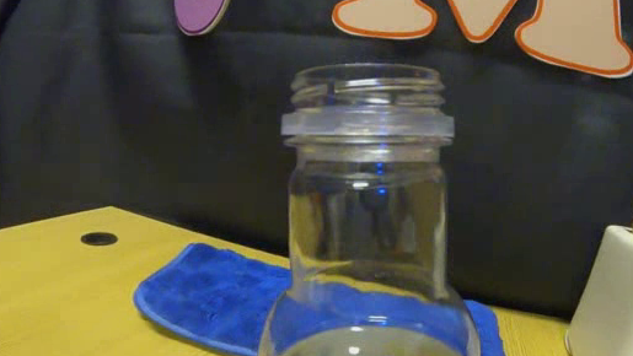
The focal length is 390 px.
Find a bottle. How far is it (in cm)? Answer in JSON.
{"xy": [371, 336], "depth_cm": 8.5}
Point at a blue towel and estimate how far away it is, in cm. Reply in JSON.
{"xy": [208, 296], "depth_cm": 33.5}
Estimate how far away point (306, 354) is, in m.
0.09
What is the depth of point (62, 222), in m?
0.51
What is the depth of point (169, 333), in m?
0.30
